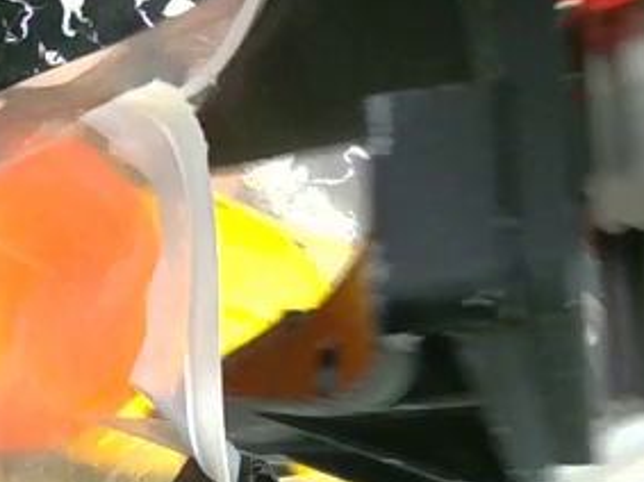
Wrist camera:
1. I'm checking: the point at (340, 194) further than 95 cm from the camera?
no
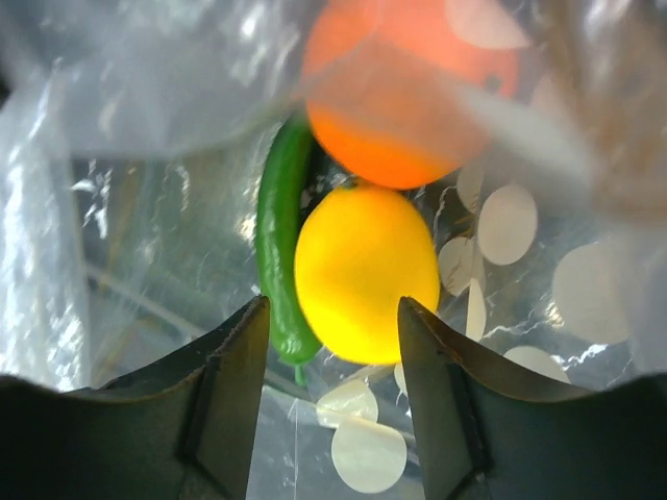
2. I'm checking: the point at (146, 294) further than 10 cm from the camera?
yes
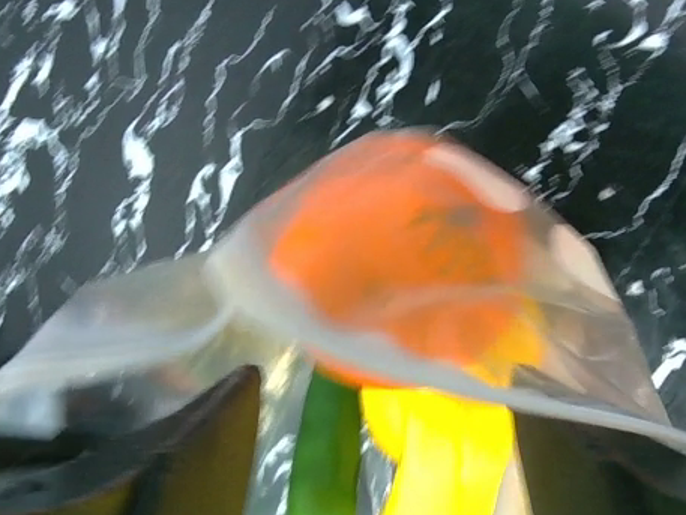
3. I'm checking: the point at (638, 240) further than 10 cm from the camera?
yes
